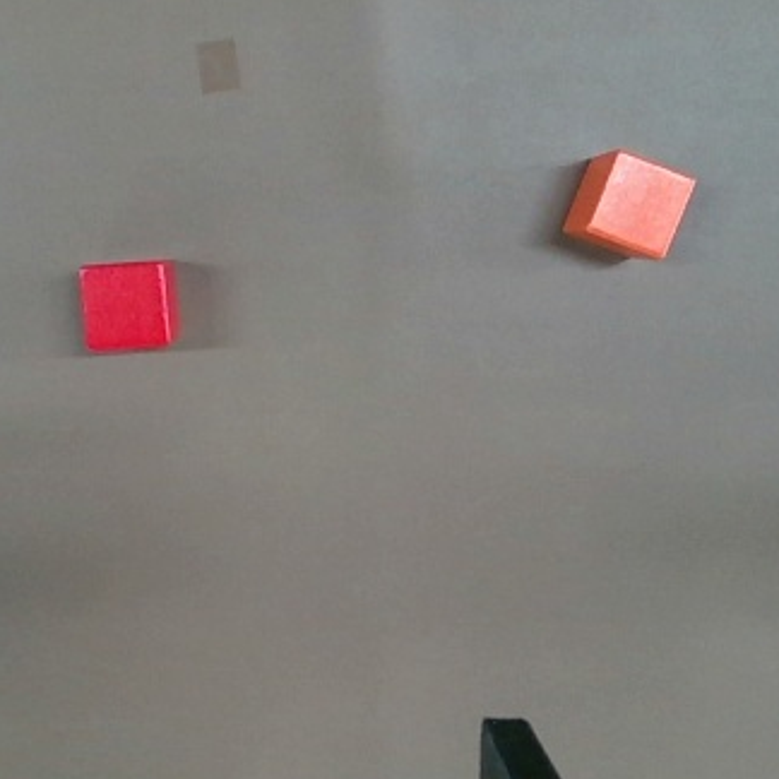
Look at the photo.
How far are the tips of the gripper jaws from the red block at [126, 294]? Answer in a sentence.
The gap is 0.400 m.
